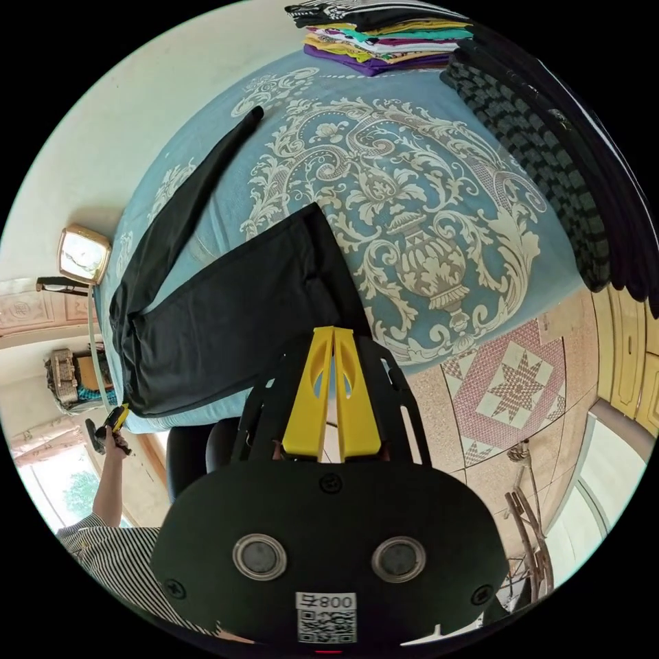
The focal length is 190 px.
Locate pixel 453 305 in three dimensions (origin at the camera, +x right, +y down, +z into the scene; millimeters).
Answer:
(90, -22, 125)

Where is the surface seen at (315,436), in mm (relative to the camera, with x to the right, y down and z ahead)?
(-6, 35, 62)

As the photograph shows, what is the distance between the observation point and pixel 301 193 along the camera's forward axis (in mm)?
156

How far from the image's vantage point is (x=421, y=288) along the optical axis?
13.3cm

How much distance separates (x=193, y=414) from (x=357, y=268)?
1.000 feet

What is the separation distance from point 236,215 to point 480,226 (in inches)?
9.63

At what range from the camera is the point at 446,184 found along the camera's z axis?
0.11 metres

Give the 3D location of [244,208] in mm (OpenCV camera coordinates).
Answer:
(-99, -145, 178)

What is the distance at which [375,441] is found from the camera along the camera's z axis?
0.06 meters

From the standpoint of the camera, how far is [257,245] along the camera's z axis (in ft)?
0.57

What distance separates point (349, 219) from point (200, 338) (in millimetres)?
219

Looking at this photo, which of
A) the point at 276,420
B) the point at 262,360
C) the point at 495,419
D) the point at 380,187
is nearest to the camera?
the point at 276,420

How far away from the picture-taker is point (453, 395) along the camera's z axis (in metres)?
0.51

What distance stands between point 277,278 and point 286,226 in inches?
1.97

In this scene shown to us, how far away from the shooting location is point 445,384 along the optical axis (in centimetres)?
51.4

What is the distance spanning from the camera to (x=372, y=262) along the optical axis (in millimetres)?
143

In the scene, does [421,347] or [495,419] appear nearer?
[421,347]

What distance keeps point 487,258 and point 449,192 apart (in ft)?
0.20

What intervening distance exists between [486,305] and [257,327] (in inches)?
7.93

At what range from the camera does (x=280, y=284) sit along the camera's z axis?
16.8 cm

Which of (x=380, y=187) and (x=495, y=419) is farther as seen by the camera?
(x=495, y=419)

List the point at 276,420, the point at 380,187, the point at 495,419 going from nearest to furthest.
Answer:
1. the point at 276,420
2. the point at 380,187
3. the point at 495,419

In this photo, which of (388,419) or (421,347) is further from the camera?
(421,347)
